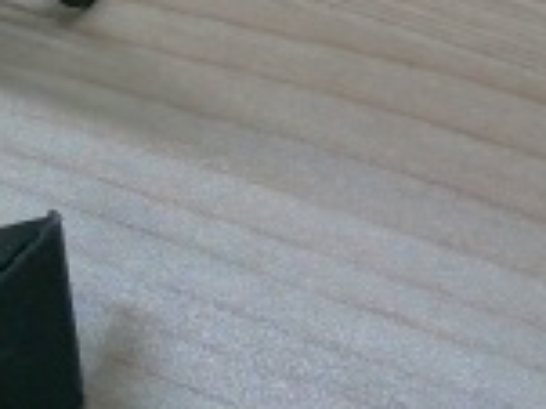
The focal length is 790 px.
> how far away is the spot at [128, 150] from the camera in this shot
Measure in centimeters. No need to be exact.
Looks like 12 cm.
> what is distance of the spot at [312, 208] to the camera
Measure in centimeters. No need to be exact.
The camera is 11 cm from the spot at [312, 208].
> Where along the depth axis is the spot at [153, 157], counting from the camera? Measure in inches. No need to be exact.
4 in or so.
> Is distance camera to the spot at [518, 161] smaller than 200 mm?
Yep
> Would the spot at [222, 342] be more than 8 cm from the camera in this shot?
Yep
